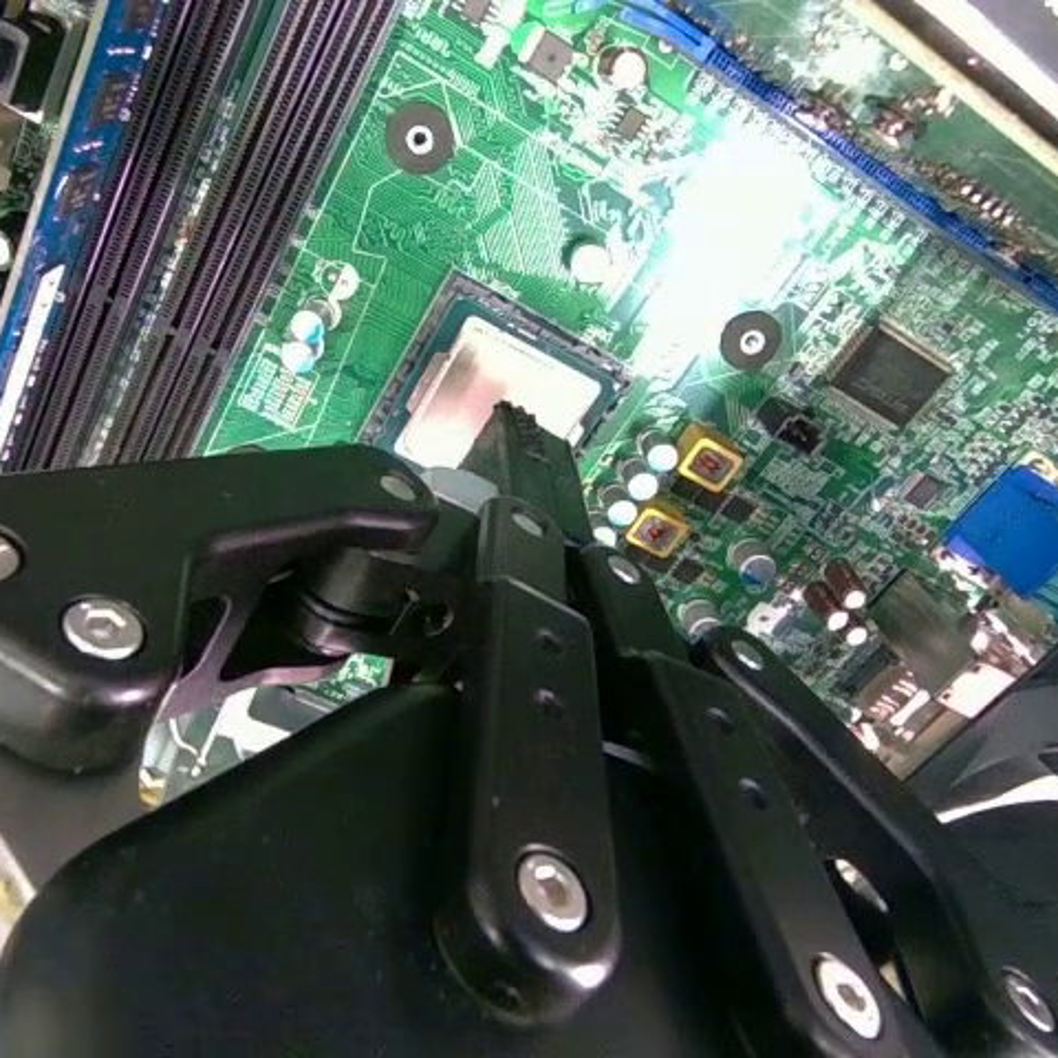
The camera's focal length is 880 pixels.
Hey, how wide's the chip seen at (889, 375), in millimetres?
15 mm
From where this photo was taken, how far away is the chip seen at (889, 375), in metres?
0.174 m
